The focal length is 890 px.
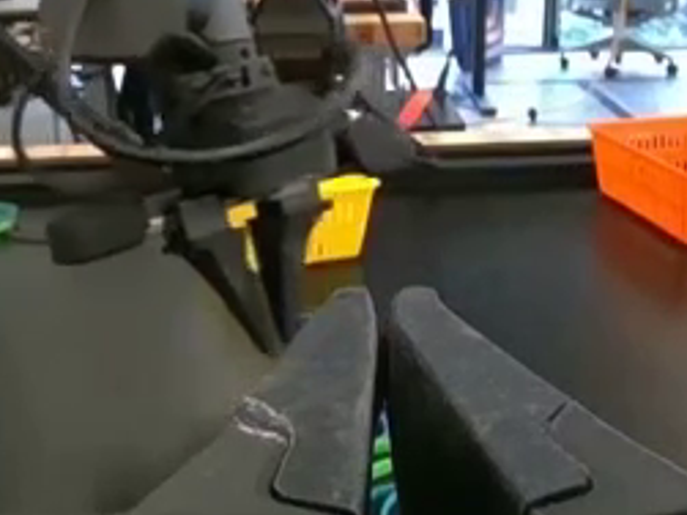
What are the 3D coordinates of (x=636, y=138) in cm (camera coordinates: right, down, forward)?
(25.0, -10.3, 76.6)

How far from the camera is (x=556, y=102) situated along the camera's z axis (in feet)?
11.459

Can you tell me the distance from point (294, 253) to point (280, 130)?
7.9 centimetres

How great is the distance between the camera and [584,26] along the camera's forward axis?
3803 millimetres

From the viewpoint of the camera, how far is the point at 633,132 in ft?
2.512

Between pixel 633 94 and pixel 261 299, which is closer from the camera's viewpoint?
pixel 261 299

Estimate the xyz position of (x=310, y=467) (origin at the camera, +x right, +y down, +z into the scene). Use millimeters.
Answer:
(-2, 15, 65)

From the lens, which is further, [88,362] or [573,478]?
[88,362]

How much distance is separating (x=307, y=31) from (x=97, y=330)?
0.306 meters

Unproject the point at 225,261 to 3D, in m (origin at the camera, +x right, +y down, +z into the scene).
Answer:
(-0.057, 0.001, 0.427)

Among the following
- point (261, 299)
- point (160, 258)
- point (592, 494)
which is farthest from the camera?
point (160, 258)

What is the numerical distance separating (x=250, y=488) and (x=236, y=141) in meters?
0.346

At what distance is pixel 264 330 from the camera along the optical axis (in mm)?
449

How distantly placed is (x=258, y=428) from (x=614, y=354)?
1.444ft

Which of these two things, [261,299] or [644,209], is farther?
[644,209]

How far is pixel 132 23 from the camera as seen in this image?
0.346 meters

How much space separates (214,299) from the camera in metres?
0.555

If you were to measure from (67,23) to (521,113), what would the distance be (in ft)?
10.222

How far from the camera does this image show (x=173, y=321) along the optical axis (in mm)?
526

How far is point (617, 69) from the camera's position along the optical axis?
3.846m

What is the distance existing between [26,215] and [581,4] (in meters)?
3.471

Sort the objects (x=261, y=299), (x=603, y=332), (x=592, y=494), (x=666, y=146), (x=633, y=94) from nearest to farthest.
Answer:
(x=592, y=494) → (x=261, y=299) → (x=603, y=332) → (x=666, y=146) → (x=633, y=94)

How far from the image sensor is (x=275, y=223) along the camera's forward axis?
0.443 metres
